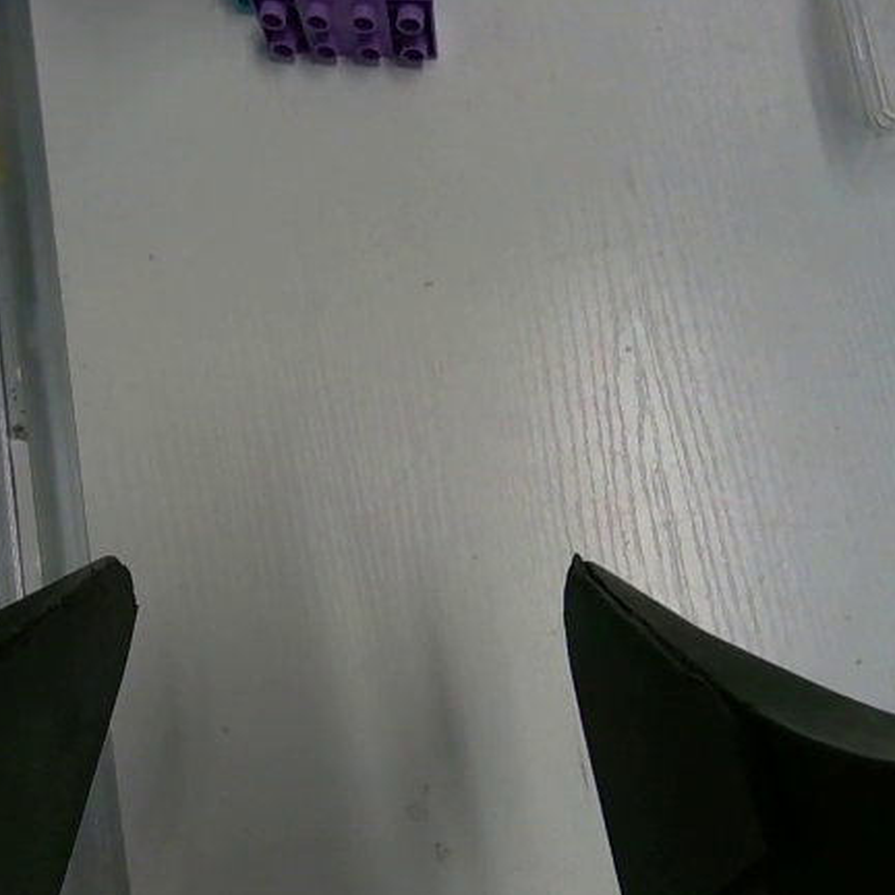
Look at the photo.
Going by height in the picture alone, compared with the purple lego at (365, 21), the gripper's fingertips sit lower.
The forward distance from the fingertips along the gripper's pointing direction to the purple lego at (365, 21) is 22 centimeters.
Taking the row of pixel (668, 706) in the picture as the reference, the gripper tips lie above it.
